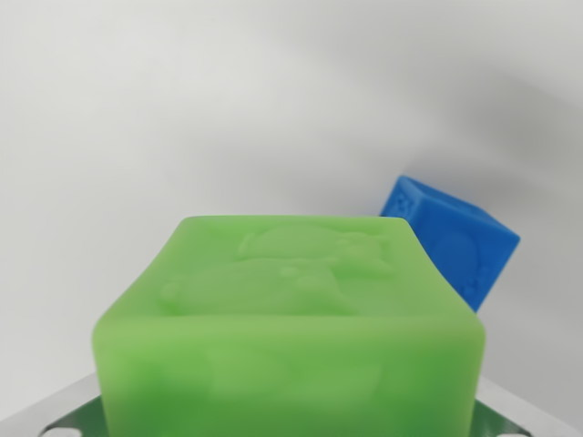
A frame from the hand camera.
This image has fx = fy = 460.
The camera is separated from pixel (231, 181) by 270 millimeters.
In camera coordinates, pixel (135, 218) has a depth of 276 millimeters.
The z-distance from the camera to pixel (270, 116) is 260 millimeters.
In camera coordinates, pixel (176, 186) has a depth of 271 millimeters.
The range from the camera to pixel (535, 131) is 261 millimeters.
